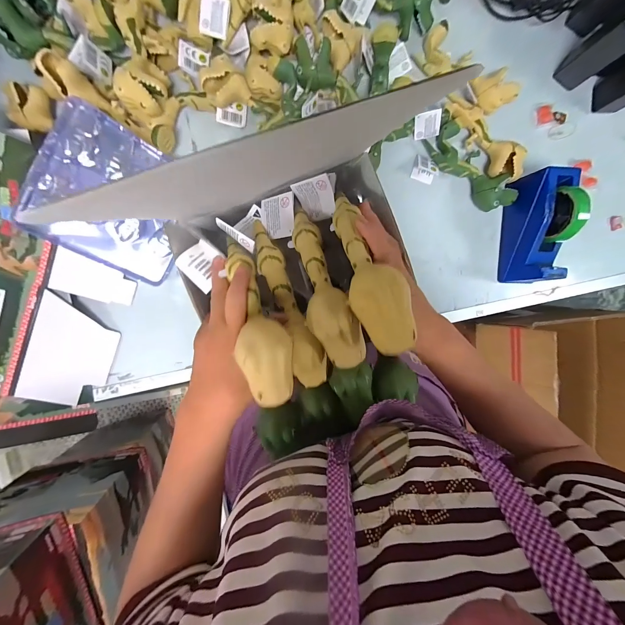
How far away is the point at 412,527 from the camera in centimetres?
17.7

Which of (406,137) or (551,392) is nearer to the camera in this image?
(406,137)

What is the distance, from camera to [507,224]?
1.900 ft

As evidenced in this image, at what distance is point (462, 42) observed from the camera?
55.8cm

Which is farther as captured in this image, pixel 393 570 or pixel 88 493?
pixel 88 493

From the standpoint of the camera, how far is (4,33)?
0.43 m

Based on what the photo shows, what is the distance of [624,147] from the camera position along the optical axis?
23.57 inches

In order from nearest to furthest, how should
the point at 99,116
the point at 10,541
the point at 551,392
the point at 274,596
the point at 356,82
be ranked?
the point at 274,596 < the point at 10,541 < the point at 99,116 < the point at 356,82 < the point at 551,392

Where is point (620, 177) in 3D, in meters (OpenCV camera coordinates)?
(0.671, -0.293, 0.609)

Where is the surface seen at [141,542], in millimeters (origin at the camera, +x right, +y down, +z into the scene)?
(-158, 213, 259)

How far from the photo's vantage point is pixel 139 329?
56.0 cm

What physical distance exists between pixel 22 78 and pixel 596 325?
1.41 meters

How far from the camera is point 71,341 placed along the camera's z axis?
52.6 centimetres

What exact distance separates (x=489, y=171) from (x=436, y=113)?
15.8 cm

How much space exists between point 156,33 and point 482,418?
75.6 centimetres

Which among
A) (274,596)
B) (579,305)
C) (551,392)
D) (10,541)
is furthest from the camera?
(579,305)

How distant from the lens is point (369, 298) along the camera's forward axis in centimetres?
20.9

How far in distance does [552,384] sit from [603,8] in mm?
727

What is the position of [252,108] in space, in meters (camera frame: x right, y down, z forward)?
(-0.108, -0.366, 0.501)

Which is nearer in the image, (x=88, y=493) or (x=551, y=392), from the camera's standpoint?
(x=88, y=493)

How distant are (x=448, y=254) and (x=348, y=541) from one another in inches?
21.97

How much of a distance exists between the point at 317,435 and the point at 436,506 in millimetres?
141

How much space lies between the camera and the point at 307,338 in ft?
0.86
